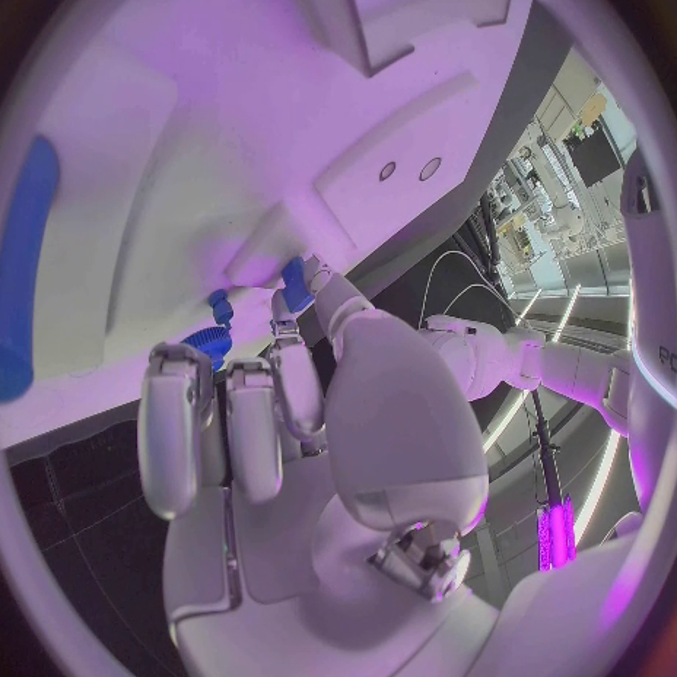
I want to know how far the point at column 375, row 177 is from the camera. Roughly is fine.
It's 11 centimetres away.
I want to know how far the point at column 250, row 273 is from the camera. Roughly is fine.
It's 11 centimetres away.
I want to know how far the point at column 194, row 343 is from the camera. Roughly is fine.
It's 13 centimetres away.
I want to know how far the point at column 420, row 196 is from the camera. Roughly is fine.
It's 17 centimetres away.
